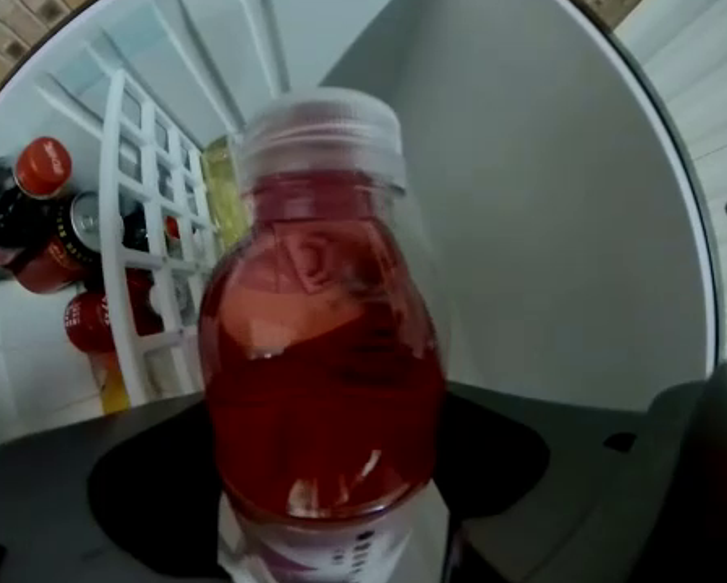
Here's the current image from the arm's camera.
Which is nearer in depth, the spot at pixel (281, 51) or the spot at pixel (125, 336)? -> spot at pixel (125, 336)
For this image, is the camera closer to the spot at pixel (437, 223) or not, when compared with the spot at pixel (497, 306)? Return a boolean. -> false
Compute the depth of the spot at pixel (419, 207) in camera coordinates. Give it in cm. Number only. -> 24.2
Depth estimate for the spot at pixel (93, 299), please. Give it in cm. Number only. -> 13.9
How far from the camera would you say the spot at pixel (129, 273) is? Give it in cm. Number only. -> 16.6
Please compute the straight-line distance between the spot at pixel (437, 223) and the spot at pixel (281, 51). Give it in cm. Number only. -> 19.0
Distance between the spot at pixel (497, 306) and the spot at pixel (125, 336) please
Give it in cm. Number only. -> 23.0
